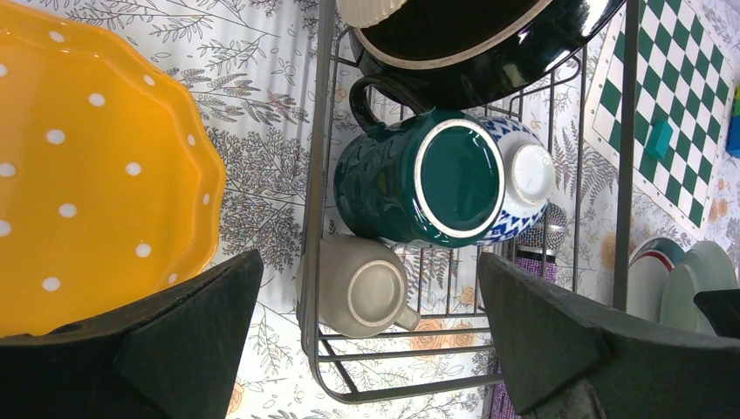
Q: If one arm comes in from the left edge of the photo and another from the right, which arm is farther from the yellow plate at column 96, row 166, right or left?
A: Right.
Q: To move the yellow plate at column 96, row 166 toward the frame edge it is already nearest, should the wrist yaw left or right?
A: Right.
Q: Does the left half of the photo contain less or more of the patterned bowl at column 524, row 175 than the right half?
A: Less.
